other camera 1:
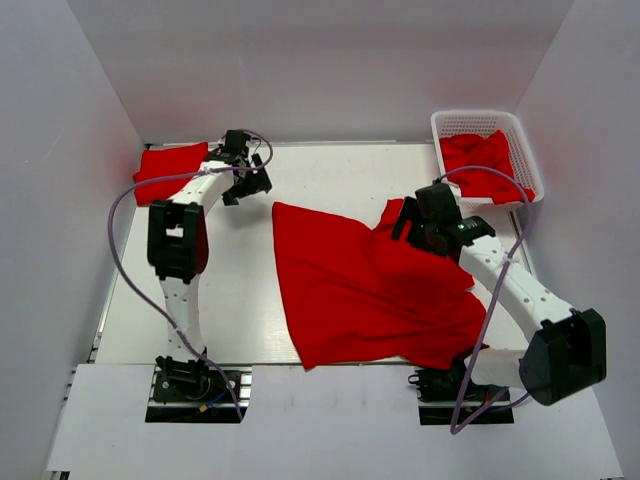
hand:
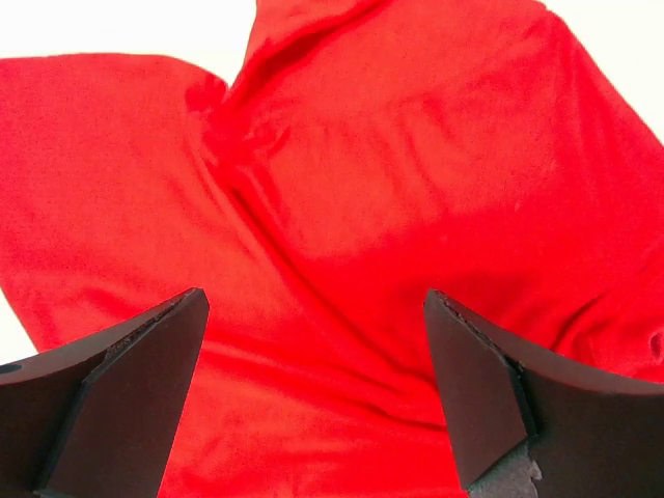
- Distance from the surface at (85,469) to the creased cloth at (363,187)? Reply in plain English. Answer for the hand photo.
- About 215 mm.
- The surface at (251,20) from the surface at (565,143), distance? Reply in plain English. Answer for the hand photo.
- Estimated: 206 mm.
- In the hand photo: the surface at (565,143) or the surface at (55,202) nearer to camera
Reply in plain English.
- That's the surface at (565,143).
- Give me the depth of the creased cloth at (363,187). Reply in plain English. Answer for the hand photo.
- Roughly 263 mm from the viewpoint.
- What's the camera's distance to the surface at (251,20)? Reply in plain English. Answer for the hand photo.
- I'd say 257 mm.
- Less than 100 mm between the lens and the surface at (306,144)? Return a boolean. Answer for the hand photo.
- false
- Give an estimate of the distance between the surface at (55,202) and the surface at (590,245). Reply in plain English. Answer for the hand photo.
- That's roughly 388 mm.
